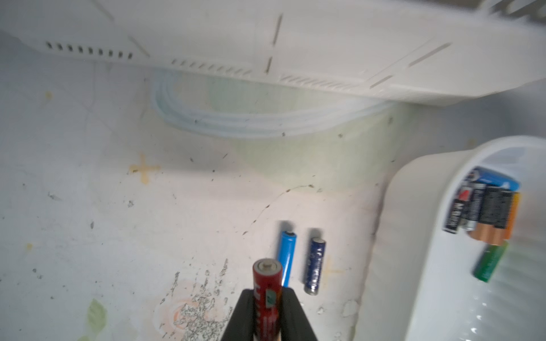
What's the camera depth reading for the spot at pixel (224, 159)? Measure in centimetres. 16.2 centimeters
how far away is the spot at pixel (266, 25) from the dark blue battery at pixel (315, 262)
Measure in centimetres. 16.4 centimeters
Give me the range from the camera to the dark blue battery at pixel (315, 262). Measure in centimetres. 17.0 centimeters
